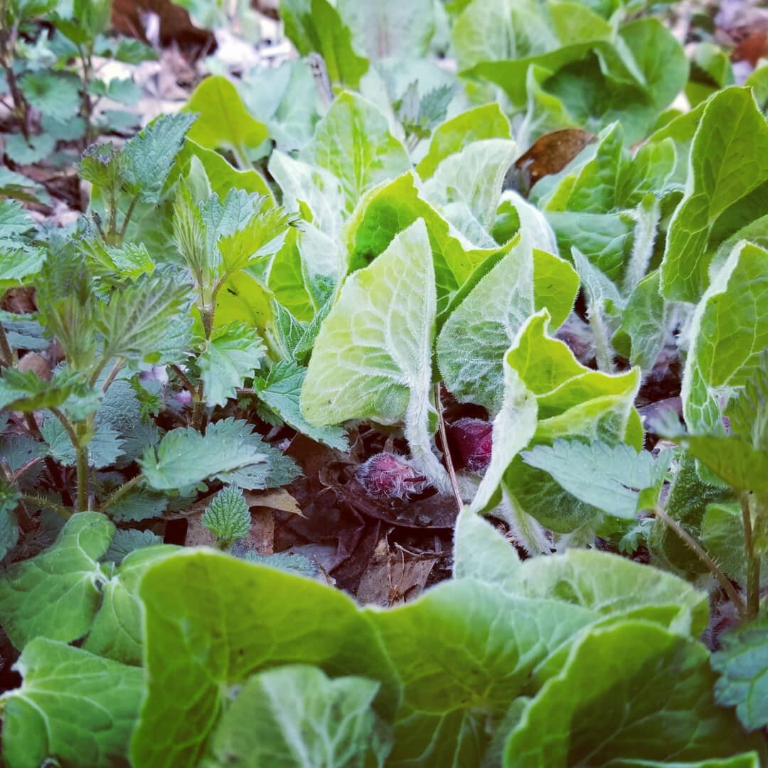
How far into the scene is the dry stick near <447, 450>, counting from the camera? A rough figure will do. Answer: 0.36 m
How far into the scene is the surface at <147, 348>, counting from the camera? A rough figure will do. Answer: 0.29 m
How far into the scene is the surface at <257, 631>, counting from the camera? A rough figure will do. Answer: 0.26 m
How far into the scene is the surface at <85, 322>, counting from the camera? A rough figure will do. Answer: 0.29 m
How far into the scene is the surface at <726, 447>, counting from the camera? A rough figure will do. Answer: 0.26 m
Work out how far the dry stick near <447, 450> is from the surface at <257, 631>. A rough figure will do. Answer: 0.12 m
